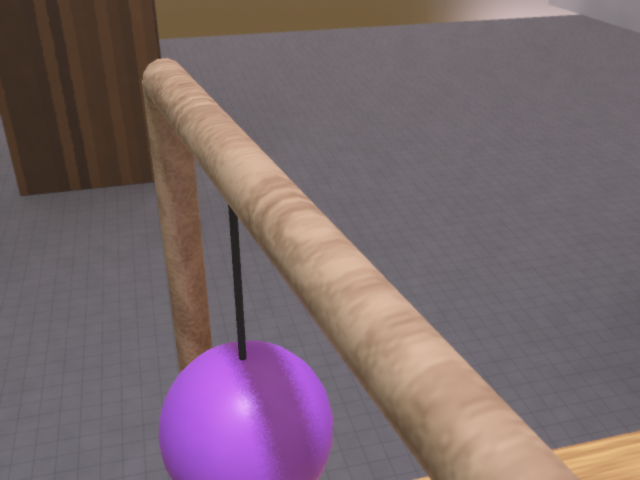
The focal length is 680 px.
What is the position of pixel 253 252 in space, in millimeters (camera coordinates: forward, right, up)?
(2176, -211, -40)

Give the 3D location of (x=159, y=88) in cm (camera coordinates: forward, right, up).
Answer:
(21.2, -5.0, 4.7)

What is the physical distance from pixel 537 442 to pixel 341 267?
0.150ft

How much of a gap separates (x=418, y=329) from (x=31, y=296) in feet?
6.710

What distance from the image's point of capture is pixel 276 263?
0.135 m

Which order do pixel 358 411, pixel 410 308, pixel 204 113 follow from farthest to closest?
pixel 358 411, pixel 204 113, pixel 410 308

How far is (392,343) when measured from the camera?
4.05 inches

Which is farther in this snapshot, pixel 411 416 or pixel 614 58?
pixel 614 58

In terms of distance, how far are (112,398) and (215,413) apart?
1.518 m

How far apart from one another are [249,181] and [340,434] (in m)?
1.440

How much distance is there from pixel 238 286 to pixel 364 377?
0.318 feet

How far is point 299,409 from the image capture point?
0.206m

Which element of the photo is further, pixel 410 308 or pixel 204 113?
pixel 204 113

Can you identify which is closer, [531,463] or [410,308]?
[531,463]

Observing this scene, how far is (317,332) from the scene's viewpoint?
1829 millimetres

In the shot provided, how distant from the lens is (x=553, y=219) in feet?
7.790

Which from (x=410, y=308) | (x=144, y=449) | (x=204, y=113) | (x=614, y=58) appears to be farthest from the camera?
(x=614, y=58)

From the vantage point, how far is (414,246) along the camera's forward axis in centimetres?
221.3

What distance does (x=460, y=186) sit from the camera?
2.592 metres

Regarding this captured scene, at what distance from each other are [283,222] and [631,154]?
3045 mm

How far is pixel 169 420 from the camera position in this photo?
0.209 meters

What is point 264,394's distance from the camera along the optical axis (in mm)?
203

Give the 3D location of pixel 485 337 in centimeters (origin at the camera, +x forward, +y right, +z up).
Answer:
(181.5, 43.9, -25.8)
